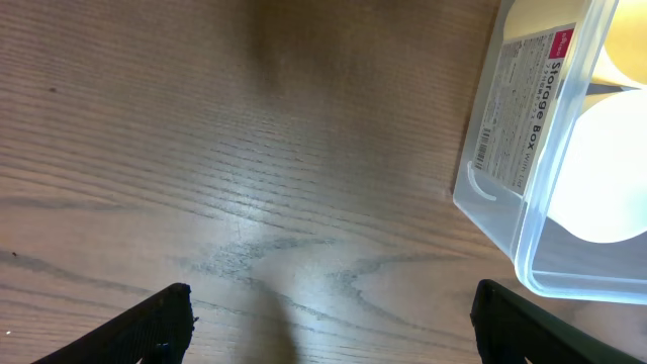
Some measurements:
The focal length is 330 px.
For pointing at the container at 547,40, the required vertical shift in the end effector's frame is up.
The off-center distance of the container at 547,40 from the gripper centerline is 10.8 centimeters right.
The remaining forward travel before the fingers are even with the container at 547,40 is 10.1 centimeters.
